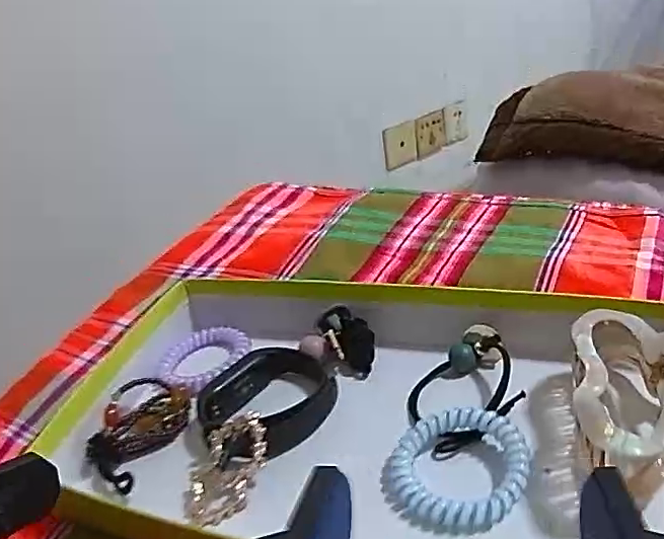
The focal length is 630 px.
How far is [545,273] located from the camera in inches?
12.88

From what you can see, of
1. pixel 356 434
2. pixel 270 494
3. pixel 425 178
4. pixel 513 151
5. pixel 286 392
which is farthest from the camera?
pixel 425 178

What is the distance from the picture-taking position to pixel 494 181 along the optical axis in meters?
0.55

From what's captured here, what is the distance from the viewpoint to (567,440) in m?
0.23

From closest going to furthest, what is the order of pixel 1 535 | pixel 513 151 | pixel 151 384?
pixel 1 535
pixel 151 384
pixel 513 151

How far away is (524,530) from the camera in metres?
0.20

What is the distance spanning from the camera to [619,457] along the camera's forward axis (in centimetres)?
18.0

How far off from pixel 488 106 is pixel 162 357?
125.0 centimetres

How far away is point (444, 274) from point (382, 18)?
36.78 inches

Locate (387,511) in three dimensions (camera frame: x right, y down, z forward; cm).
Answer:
(1.9, 9.1, 22.3)

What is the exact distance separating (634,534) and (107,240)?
3.122ft

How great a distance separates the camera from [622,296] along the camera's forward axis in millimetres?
298

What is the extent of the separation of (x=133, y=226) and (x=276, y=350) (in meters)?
0.73

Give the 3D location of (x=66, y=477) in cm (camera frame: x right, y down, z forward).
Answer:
(-12.7, 9.1, 25.9)

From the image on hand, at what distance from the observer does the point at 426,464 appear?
23.9 cm

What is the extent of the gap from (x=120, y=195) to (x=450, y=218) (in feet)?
2.20

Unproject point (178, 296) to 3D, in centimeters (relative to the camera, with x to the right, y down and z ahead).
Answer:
(-8.8, 1.4, 34.8)

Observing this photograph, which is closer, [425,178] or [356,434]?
[356,434]

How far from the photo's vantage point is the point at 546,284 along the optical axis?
1.052ft

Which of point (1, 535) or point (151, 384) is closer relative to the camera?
point (1, 535)

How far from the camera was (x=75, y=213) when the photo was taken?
0.89m

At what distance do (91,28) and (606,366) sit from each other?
2.781 ft

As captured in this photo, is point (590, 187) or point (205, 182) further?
point (205, 182)
